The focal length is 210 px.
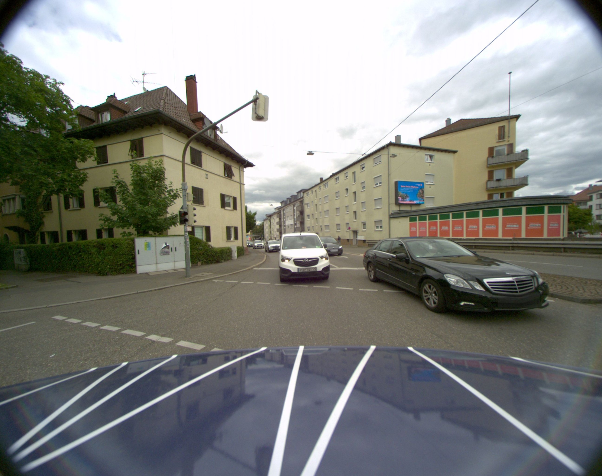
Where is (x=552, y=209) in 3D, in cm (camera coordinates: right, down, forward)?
(1699, -206, 1436)

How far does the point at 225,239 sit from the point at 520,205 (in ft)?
74.5

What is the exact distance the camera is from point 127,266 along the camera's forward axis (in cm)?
982

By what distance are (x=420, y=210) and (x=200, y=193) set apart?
68.1ft

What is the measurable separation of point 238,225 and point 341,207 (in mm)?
21183

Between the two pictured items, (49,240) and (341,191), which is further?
(341,191)

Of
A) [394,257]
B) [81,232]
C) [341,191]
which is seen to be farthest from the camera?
[341,191]

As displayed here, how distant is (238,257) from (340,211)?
2423 cm

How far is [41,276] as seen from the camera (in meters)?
11.3

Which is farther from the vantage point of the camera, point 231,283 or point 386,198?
point 386,198

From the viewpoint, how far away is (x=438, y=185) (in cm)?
2766

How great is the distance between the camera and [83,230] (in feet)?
52.3

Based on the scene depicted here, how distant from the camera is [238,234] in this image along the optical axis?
21.0 meters

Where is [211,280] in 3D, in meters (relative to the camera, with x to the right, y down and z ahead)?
(-3.79, 1.68, 8.78)

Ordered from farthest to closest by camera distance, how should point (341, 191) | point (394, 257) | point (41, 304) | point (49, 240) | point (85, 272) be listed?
point (341, 191) → point (49, 240) → point (85, 272) → point (41, 304) → point (394, 257)

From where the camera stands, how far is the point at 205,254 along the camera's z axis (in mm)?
12251

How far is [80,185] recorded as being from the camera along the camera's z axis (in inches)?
398

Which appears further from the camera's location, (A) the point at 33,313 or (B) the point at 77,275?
(B) the point at 77,275

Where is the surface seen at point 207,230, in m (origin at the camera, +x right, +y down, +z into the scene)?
(-7.58, -0.74, 16.87)

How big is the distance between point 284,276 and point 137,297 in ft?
15.5

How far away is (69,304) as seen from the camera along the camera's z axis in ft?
20.3

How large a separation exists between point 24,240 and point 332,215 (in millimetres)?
37552

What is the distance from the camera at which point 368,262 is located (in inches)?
280
